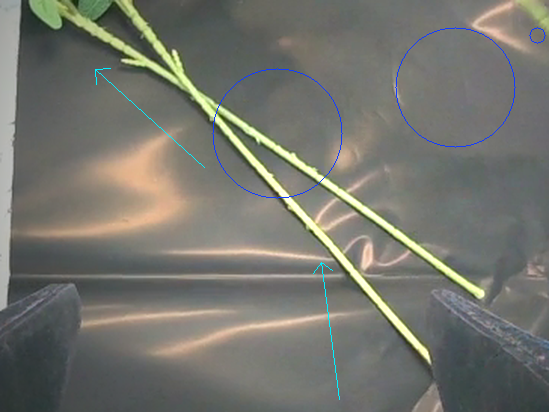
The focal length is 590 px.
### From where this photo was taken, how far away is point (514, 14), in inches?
18.9 inches

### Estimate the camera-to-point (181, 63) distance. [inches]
15.3 inches

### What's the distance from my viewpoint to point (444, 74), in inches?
17.9 inches

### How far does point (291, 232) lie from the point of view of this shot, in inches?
16.0 inches

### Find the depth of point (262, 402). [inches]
15.3 inches

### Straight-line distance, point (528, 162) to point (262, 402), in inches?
11.0 inches

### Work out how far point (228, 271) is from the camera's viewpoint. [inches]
15.4 inches

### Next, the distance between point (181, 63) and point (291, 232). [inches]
5.3 inches

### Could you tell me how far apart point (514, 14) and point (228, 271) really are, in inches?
12.2 inches

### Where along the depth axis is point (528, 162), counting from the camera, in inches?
18.6 inches

